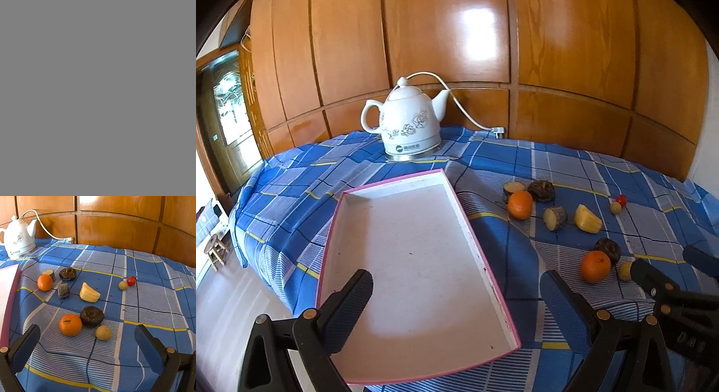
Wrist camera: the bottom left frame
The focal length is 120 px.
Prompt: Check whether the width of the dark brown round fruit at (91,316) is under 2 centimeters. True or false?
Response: false

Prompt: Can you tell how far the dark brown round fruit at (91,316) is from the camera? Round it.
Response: 21 centimeters

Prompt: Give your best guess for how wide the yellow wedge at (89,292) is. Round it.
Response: 4 centimeters

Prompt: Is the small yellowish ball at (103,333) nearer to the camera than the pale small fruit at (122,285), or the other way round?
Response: the small yellowish ball

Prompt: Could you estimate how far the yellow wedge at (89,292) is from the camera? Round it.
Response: 25 centimeters

